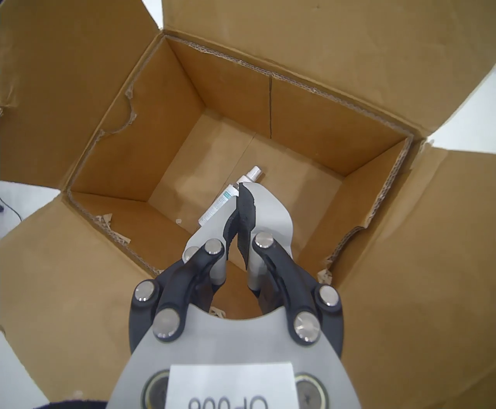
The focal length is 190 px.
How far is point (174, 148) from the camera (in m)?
0.345
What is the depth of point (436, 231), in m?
0.115
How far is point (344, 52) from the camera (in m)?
0.140
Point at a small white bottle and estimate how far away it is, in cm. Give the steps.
Pixel: (231, 191)
Edge pixels: (198, 219), (259, 168)
Size in the image = sqrt((259 - 198)^2 + (219 - 168)^2) = 80 px
True size: about 13.2 cm
Distance from the camera = focal length * true size / size in the image = 190 * 13.2 / 80 = 31.4 cm
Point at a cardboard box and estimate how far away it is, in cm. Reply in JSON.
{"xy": [121, 114], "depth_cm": 22.3}
